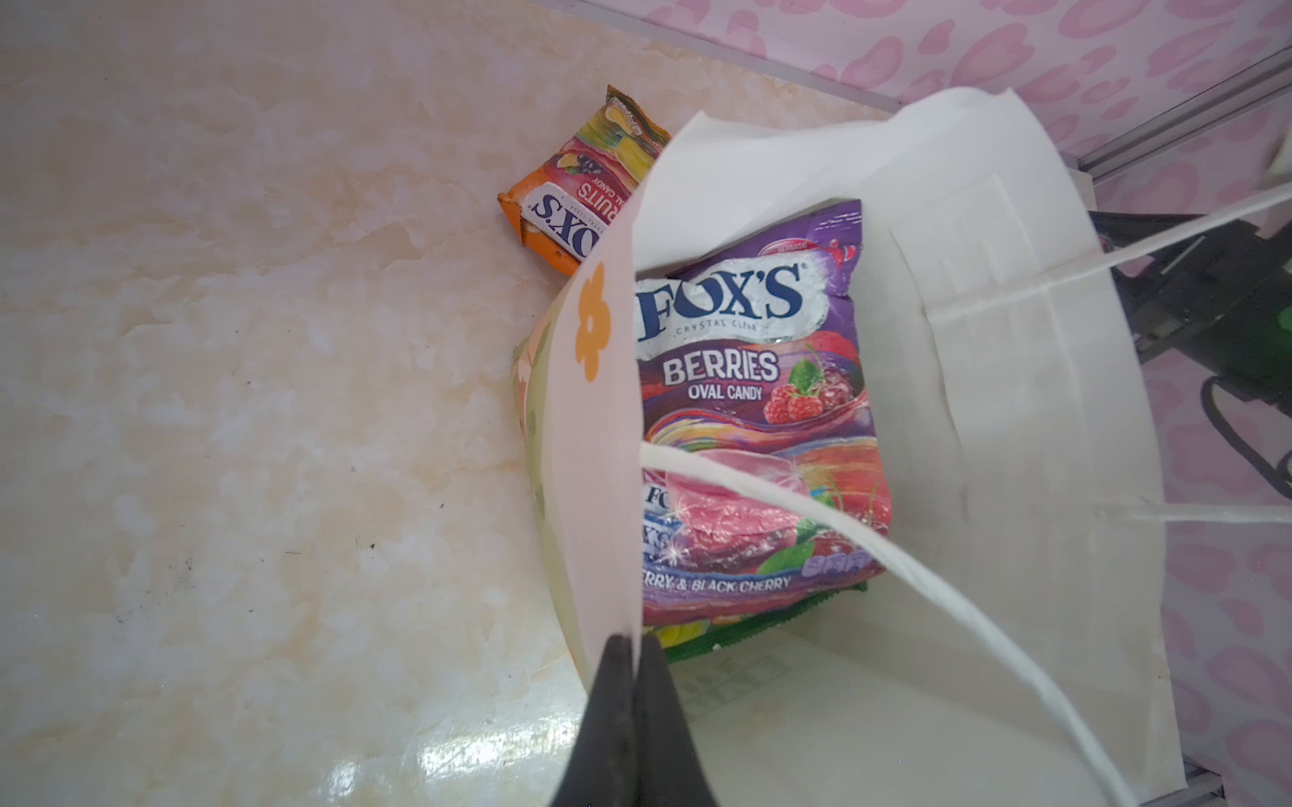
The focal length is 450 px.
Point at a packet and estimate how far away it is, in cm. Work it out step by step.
Position in the image: (562, 206)
Opposite edges: (527, 245), (637, 106)
Apparent size = √((637 - 527)² + (245 - 106)²) = 177 px
Physical size ≈ 13.7 cm
Distance = focal length · physical size / apparent size = 450 · 13.7 / 177 = 34.8 cm
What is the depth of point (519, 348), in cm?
33.3
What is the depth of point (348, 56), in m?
0.320
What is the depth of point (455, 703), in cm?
29.2
